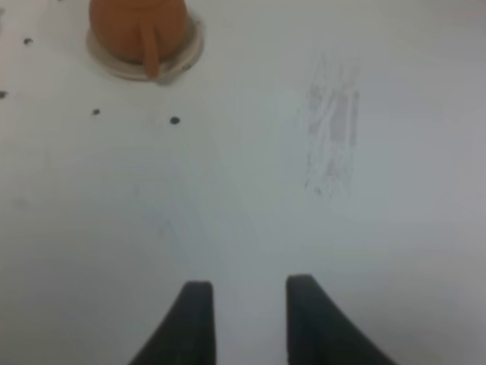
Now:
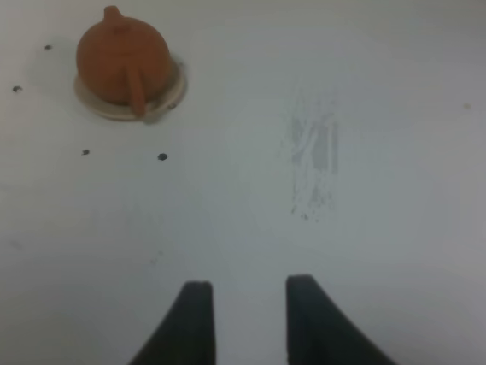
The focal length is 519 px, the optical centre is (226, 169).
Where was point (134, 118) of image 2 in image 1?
[147, 78]
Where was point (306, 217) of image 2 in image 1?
[319, 191]
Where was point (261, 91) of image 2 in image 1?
[281, 55]
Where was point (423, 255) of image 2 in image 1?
[438, 237]
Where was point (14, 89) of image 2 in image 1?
[25, 41]
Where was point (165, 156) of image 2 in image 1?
[177, 120]
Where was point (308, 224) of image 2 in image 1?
[321, 199]
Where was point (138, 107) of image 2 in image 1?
[152, 67]
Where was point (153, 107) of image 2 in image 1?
[167, 67]
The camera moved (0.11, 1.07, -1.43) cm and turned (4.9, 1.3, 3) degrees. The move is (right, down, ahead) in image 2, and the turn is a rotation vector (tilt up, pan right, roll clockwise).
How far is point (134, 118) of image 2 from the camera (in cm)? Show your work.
Same point in image 1: (147, 78)
Lens distortion: small
Corrected for the turn = (147, 78) rotated by (-4.9, -1.3, -3) degrees = (132, 127)
Parallax in y = 127 - 118 = 9 px, too small to triangulate
Estimated depth ~ 50.1 cm
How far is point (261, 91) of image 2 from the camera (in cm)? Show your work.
Same point in image 1: (281, 55)
Lens distortion: small
Corrected for the turn = (281, 55) rotated by (-4.9, -1.3, -3) degrees = (264, 99)
Parallax in y = 99 - 91 = 8 px, too small to triangulate
Estimated depth ~ 54.0 cm
